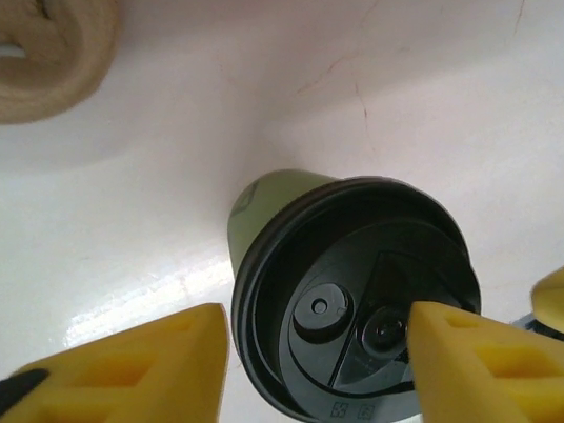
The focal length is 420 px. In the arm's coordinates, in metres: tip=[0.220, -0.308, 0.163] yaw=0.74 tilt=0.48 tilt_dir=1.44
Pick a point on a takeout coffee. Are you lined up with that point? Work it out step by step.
Takeout coffee: at (354, 298)
Going straight down, the gripper lands at: (278, 274)
Error right in the picture ~ 0.022 m
Error up in the picture ~ -0.009 m
Picture right, in the arm's axes = (cos(yaw), sin(yaw)) = (cos(0.74), sin(0.74)) = (0.738, 0.674)
Picture up, in the arm's axes = (-sin(yaw), cos(yaw)) = (-0.674, 0.738)
Move = error right * picture right + error up * picture up = 0.022 * (0.738, 0.674) + (-0.009) * (-0.674, 0.738) = (0.022, 0.008) m
Goal = tip + move = (0.220, -0.308) + (0.022, 0.008) = (0.242, -0.300) m
Length of the move = sqrt(0.022**2 + 0.008**2) = 0.023 m
Lined up (within 0.02 m)? 0.023 >= 0.02, so no
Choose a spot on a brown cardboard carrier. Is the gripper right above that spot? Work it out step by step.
Brown cardboard carrier: at (37, 24)
Going straight down, the gripper lands at: (278, 274)
Error right in the picture ~ -0.078 m
Error up in the picture ~ 0.088 m
Picture right, in the arm's axes = (cos(yaw), sin(yaw)) = (cos(0.74), sin(0.74)) = (0.738, 0.674)
Picture up, in the arm's axes = (-sin(yaw), cos(yaw)) = (-0.674, 0.738)
Move = error right * picture right + error up * picture up = -0.078 * (0.738, 0.674) + 0.088 * (-0.674, 0.738) = (-0.117, 0.012) m
Goal = tip + move = (0.220, -0.308) + (-0.117, 0.012) = (0.103, -0.296) m
Length of the move = sqrt((-0.117)**2 + 0.012**2) = 0.118 m
Lined up (within 0.02 m)? 0.118 >= 0.02, so no
